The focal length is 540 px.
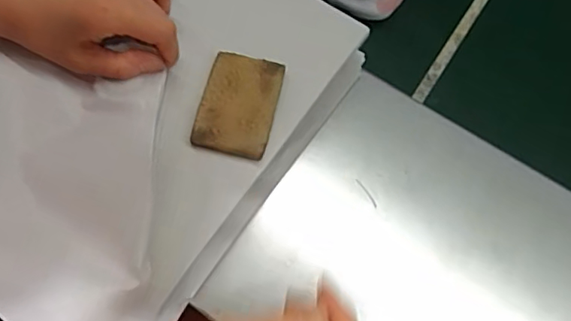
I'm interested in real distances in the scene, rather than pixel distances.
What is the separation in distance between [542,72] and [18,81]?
840mm

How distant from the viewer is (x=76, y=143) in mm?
337

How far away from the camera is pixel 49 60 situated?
35.5 cm

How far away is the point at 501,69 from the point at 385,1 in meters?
0.55

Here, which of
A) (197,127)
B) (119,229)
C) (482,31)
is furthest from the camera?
(482,31)

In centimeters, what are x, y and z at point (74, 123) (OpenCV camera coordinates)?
(-13.9, -2.5, 34.5)

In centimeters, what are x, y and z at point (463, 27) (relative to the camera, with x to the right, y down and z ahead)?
(16.8, -12.9, 52.2)

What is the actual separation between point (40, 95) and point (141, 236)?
0.414 ft

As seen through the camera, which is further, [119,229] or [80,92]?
[80,92]

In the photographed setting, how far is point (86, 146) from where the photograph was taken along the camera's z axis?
336 millimetres

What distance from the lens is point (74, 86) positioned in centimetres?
35.9

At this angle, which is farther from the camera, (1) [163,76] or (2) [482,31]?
(2) [482,31]

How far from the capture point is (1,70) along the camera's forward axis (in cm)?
35.9

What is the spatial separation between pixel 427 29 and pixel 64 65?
72.5cm

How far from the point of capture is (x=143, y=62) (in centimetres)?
34.7

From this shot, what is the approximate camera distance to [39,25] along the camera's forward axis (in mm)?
335

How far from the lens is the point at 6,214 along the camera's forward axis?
1.004 feet

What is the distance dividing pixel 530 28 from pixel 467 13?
0.44m

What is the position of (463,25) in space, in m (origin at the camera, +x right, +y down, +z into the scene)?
(0.168, -0.131, 0.522)

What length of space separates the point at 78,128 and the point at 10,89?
2.37 inches

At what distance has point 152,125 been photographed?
33.9 centimetres

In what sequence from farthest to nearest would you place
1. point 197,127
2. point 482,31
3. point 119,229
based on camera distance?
point 482,31, point 197,127, point 119,229
